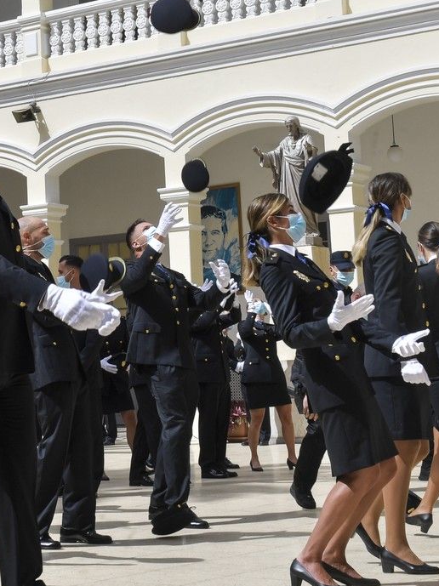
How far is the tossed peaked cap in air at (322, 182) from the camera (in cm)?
592.6
